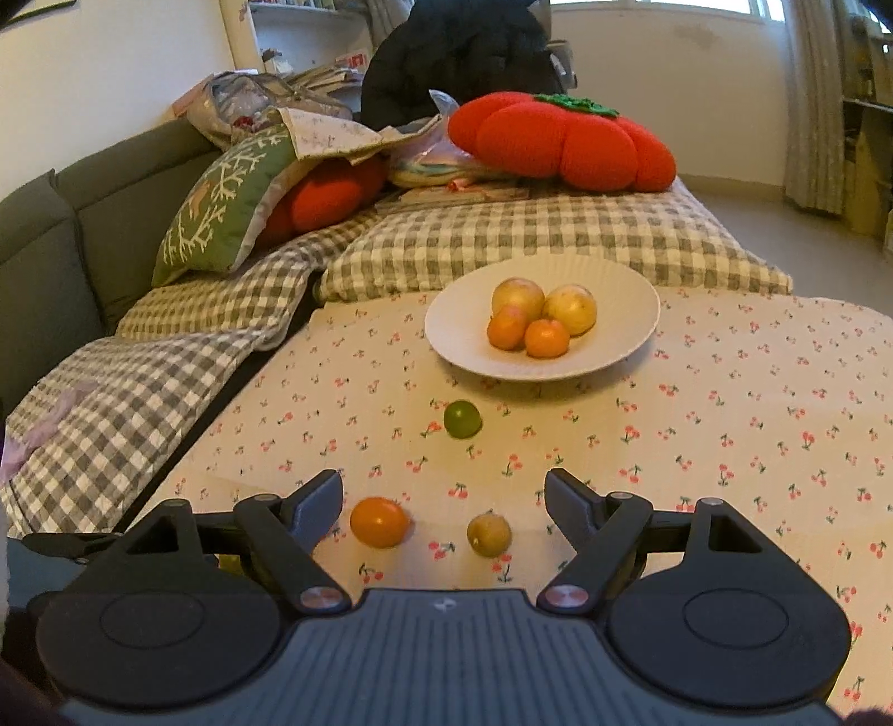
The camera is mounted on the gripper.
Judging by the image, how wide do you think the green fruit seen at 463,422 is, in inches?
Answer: Around 1.1 inches, I'd say.
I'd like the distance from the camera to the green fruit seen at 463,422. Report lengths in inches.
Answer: Around 12.0 inches.
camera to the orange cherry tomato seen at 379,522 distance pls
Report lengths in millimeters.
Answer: 241 millimeters or so.
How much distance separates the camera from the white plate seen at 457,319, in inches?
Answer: 15.6 inches.
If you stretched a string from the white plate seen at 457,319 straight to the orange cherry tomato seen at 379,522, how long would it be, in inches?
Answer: That's roughly 8.6 inches.
